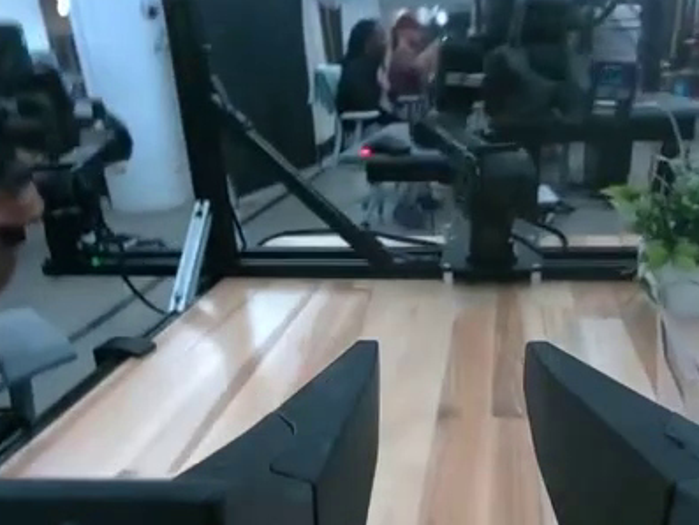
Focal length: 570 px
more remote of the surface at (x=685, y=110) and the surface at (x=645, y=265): The surface at (x=685, y=110).
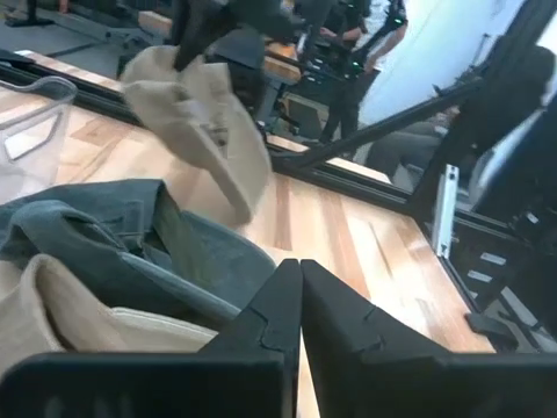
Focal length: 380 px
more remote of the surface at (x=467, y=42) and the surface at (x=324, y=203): The surface at (x=467, y=42).
